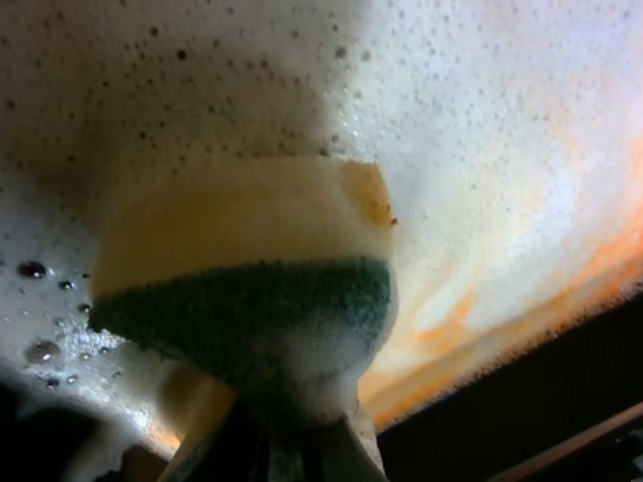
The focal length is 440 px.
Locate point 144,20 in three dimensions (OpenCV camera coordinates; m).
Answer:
(-0.028, -0.034, 0.065)

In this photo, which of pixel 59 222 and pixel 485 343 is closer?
pixel 59 222

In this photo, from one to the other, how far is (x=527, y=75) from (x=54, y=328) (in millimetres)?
117

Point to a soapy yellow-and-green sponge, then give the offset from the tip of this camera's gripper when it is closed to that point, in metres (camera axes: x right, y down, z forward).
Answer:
(248, 269), offset (-0.003, -0.030, -0.025)

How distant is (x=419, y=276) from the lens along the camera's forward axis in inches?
4.92

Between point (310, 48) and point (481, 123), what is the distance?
1.77 inches

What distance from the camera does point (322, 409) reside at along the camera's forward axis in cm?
7.3

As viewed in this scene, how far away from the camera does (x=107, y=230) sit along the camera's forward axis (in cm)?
7.9

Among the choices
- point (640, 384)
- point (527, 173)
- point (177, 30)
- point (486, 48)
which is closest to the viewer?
point (177, 30)

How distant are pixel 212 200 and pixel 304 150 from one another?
0.075 feet

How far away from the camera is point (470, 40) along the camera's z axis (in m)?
0.087

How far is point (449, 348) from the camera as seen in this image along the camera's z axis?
0.153m

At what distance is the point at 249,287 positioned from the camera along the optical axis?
0.225 ft

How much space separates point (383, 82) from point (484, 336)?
10.5 centimetres

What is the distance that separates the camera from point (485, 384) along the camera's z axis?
0.163m

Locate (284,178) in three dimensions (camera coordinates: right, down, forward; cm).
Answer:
(-0.7, -1.1, 8.0)

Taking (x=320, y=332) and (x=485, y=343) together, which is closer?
(x=320, y=332)

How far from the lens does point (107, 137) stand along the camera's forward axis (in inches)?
2.85

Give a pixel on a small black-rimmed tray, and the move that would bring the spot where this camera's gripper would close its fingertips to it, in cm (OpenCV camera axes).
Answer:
(528, 135), offset (5.7, -6.0, 1.3)
